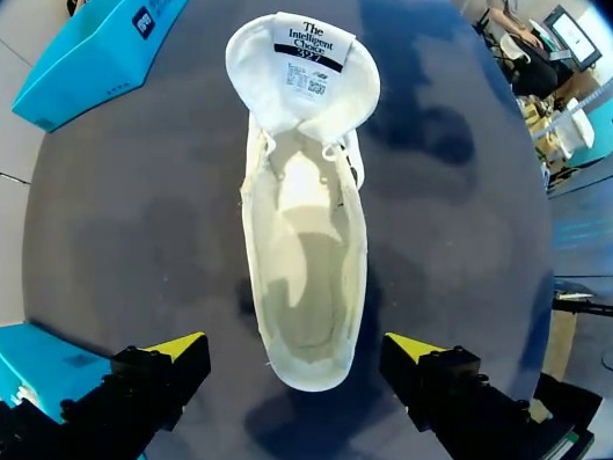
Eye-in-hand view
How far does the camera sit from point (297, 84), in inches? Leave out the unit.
5.0

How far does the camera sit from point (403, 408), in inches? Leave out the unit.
8.2

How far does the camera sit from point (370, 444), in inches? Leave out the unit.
7.9

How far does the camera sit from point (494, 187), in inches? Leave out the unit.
9.8

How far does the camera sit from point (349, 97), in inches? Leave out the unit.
4.4

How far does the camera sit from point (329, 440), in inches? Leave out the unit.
8.0

